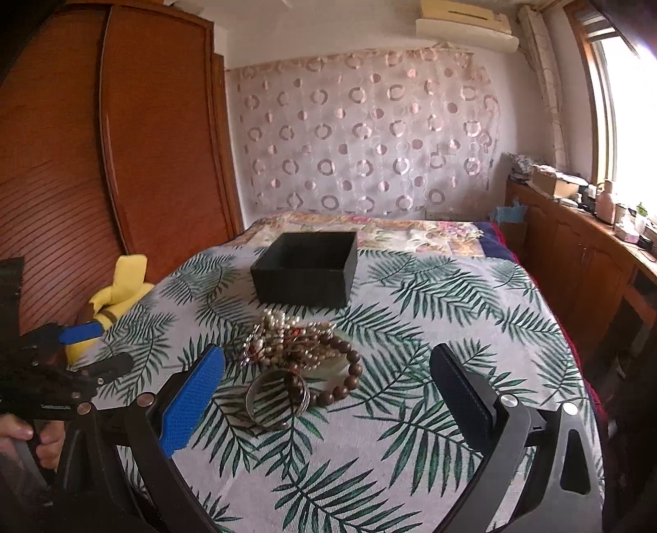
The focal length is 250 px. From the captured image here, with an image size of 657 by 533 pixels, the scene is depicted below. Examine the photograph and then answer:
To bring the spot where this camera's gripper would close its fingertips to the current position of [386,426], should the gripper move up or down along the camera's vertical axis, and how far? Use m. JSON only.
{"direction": "down", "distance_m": 0.089}

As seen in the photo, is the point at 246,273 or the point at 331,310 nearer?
the point at 331,310

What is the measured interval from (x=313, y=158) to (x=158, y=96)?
1463 mm

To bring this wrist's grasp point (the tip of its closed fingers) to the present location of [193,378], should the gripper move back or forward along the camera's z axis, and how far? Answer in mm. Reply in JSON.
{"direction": "back", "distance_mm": 50}

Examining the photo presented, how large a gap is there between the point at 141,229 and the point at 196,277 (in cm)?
66.2

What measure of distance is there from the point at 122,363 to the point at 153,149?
981 millimetres

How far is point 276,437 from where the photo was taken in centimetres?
17.9

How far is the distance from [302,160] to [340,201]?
1.643 feet

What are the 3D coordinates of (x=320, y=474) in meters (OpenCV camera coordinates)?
(-0.005, 0.151, 0.149)

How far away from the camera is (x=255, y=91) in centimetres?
177.0

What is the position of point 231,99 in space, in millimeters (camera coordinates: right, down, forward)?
(-903, -1672, 1838)

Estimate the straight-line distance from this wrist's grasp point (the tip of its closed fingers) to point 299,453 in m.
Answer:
0.12

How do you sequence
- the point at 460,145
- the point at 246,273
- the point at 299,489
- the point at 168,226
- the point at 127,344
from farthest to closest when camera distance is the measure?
the point at 460,145, the point at 168,226, the point at 246,273, the point at 127,344, the point at 299,489

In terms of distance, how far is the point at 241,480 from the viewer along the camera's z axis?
14.2cm

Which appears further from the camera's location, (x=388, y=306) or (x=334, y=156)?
(x=334, y=156)

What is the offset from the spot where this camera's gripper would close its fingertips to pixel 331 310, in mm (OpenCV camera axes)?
(5, 7, 196)

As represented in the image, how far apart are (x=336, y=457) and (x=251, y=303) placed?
0.816 feet

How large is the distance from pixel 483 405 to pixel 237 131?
100.71 inches

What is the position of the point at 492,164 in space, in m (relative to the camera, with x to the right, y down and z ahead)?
(1.382, -0.939, 1.639)

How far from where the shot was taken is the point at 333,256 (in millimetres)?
418

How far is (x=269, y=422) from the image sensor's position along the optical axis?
0.19 meters

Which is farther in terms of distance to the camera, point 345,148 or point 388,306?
point 345,148

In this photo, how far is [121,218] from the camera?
0.70 metres

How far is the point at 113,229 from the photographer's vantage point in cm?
69.2

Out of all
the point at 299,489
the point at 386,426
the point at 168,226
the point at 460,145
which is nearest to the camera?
the point at 299,489

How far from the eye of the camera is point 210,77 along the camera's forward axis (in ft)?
3.21

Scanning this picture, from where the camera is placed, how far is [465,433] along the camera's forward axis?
0.211ft
